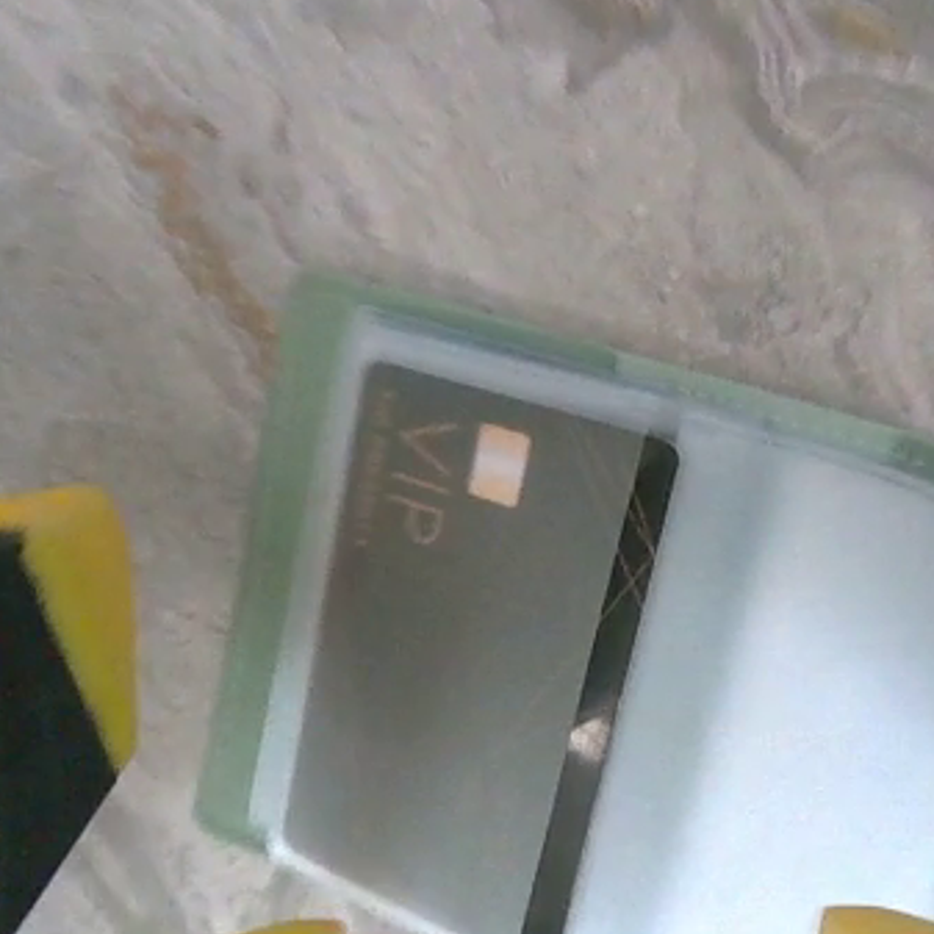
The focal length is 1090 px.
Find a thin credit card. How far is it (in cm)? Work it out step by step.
Location: (497, 533)
Endpoints: (407, 904), (525, 402)
Size in the image = √((525 - 407)² + (904 - 402)²) = 516 px
Physical size ≈ 8.6 cm
Depth = focal length · physical size / size in the image = 1090 · 8.6 / 516 = 18.2 cm
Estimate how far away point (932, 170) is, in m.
0.144
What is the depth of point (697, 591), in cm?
16.2
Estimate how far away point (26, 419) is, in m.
0.221
